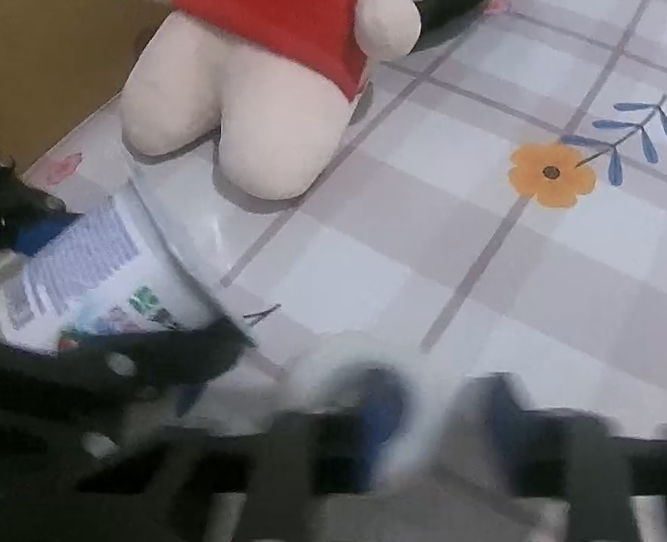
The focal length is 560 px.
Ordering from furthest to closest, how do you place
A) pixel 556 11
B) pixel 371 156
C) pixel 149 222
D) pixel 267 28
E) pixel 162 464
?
pixel 556 11 > pixel 371 156 > pixel 267 28 > pixel 149 222 > pixel 162 464

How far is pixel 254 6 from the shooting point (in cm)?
20.3

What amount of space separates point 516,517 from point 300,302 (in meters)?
0.102

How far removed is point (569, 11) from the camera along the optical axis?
0.278 metres

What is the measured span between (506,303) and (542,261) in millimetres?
23

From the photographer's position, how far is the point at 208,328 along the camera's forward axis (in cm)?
16.6

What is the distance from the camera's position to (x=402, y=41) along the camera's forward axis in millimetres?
202

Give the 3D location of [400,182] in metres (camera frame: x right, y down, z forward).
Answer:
(0.026, -0.035, 0.226)

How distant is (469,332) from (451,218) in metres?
0.048

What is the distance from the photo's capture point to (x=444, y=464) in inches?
6.55

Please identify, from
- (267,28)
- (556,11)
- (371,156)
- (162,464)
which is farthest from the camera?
(556,11)

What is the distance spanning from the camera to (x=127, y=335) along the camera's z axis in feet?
0.507

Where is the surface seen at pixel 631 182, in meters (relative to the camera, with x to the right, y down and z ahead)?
(0.122, -0.037, 0.214)

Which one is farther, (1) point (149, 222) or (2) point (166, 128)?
(2) point (166, 128)

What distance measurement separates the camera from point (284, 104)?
20.5 centimetres

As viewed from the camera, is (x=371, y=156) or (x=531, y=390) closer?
(x=531, y=390)

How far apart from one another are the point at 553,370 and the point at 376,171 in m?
0.105

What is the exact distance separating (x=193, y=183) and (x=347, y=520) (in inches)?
5.90

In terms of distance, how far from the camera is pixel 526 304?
19.3 cm

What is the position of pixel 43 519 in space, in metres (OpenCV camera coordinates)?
(-0.038, 0.031, 0.061)

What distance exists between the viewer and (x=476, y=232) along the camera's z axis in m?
0.211

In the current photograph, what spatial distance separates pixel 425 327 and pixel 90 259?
0.361 feet
